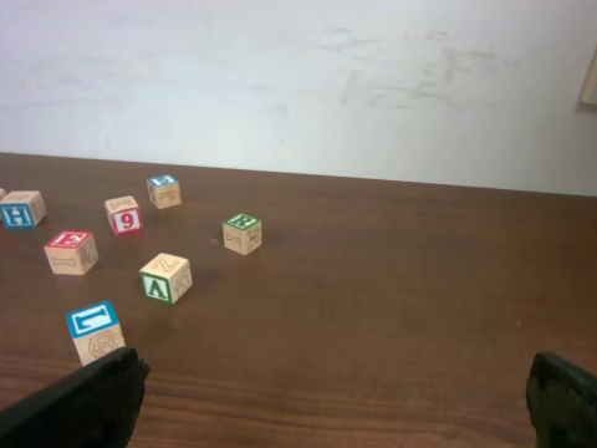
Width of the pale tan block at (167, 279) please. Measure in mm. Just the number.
46
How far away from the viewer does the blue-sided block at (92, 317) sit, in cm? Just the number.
29
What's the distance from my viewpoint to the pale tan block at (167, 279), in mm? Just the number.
342
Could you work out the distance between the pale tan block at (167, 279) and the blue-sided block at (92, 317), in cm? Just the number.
6
